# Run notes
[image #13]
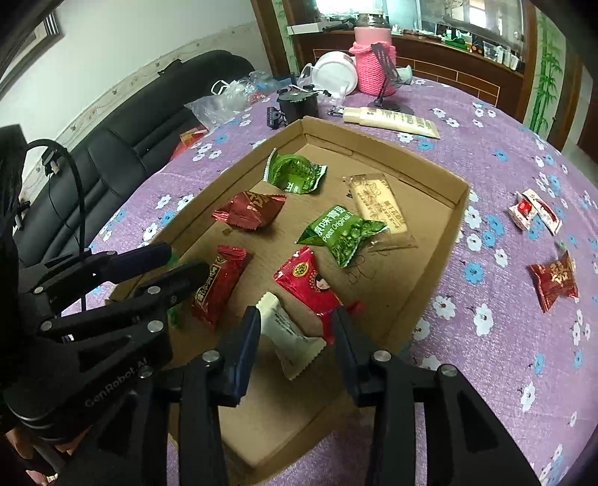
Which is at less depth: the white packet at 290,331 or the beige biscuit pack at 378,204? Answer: the white packet
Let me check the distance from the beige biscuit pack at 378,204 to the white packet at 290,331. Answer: 12.7 cm
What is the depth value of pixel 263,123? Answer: 33.7 cm
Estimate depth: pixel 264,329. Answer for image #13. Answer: 13.9 cm
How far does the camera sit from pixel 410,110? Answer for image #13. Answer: 30.0 cm
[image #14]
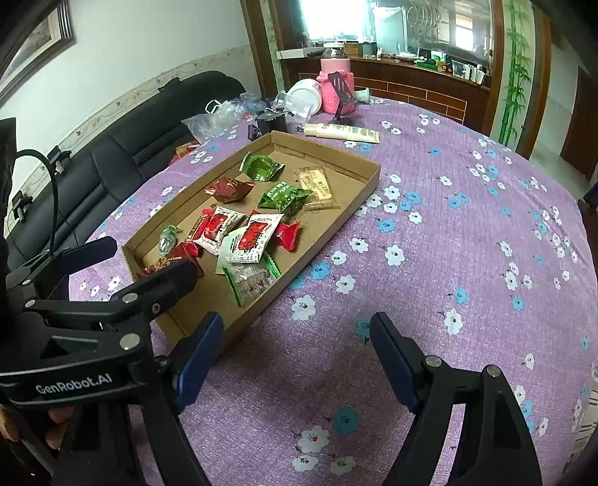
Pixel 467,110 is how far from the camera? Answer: 68.1 cm
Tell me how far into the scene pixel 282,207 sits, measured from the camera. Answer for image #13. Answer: 21.6 cm
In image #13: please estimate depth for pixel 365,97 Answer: 34.0 cm
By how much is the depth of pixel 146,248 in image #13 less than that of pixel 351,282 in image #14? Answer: 8.4 cm
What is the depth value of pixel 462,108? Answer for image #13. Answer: 28.0 cm
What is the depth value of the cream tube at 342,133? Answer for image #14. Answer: 37.6 cm
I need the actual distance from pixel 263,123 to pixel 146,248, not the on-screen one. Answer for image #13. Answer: 29.7 cm
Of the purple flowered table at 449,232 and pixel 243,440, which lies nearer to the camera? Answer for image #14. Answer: pixel 243,440
